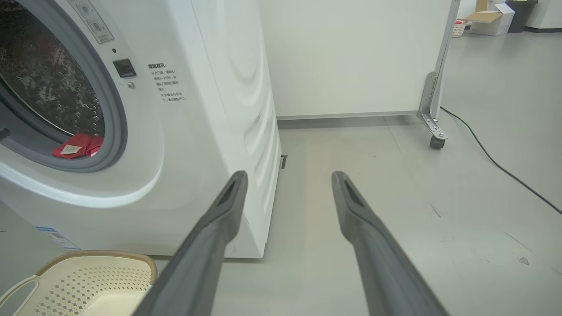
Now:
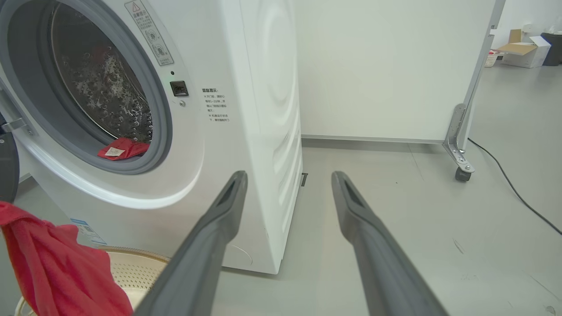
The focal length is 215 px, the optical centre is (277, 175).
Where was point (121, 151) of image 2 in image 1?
[78, 147]
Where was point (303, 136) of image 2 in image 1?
[278, 117]
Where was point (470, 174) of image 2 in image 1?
[443, 140]
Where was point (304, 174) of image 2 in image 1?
[284, 156]
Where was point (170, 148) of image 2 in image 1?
[127, 138]
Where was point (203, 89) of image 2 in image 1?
[149, 65]
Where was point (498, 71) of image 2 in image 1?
[467, 40]
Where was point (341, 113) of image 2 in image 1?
[315, 91]
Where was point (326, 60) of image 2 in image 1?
[294, 36]
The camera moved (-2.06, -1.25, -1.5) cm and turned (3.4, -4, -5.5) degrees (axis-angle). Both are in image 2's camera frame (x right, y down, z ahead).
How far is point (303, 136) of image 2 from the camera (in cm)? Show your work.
Match in image 1: (278, 117)
Lens distortion: small
Without the rotation = (278, 117) rotated by (-3.4, 4, 5.5) degrees = (298, 131)
Parallax in x = 298 - 303 = -5 px, too small to triangulate
Depth by eye: about 97.5 cm
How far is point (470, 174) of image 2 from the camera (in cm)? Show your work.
Match in image 1: (443, 140)
Lens distortion: too large to triangulate
Depth by eye: about 69.1 cm
